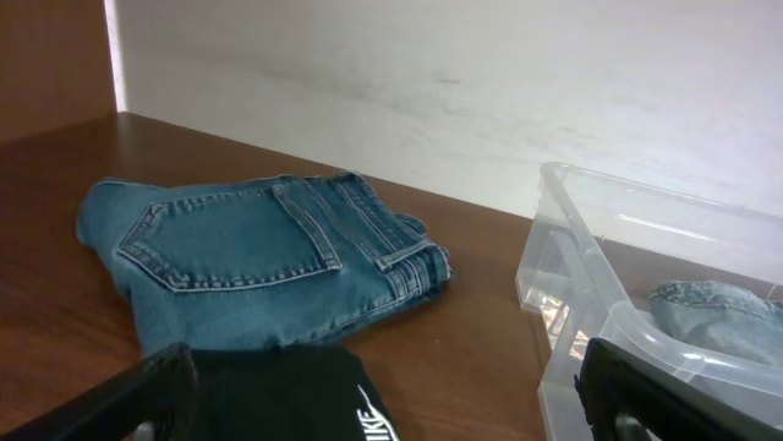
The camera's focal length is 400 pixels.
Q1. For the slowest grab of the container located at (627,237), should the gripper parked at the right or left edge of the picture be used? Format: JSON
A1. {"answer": "left"}

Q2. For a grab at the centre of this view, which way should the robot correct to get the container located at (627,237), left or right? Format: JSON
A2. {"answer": "right"}

